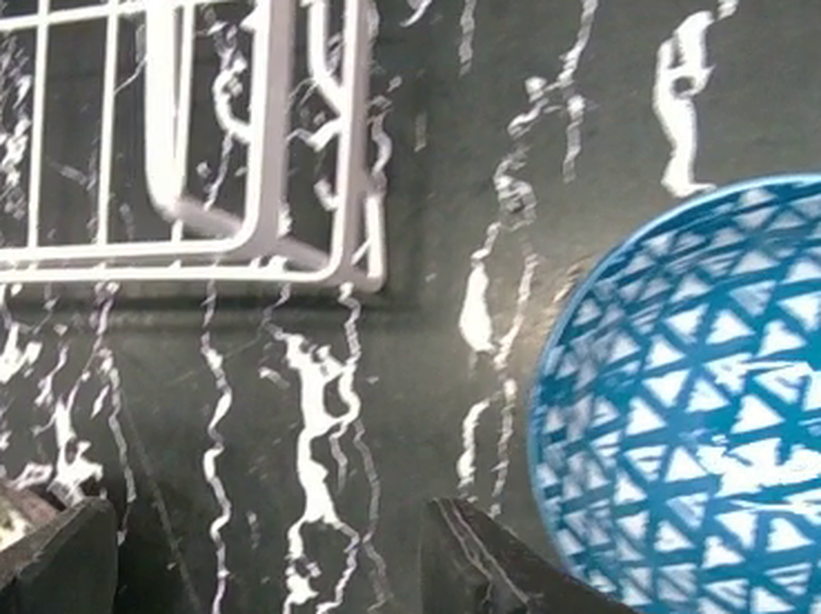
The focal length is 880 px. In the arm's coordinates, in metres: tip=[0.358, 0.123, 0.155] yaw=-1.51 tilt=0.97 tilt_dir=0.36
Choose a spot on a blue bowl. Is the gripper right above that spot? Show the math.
Blue bowl: at (775, 430)
Spot straight below the gripper: (451, 477)
Gap right in the picture ≈ 0.091 m
Gap up in the picture ≈ 0.015 m
Picture right, in the arm's axes = (cos(yaw), sin(yaw)) = (cos(-1.51), sin(-1.51)) = (0.061, -0.998)
Picture up, in the arm's axes = (-sin(yaw), cos(yaw)) = (0.998, 0.061)
Move = gap right × picture right + gap up × picture up = 0.091 × (0.061, -0.998) + 0.015 × (0.998, 0.061) = (0.021, -0.090) m
New position = tip + move = (0.358, 0.123) + (0.021, -0.090) = (0.379, 0.033) m
Distance to move = √(0.021² + (-0.090)²) = 0.092 m
Lined up (within 0.02 m)? 0.092 ≥ 0.02, so no
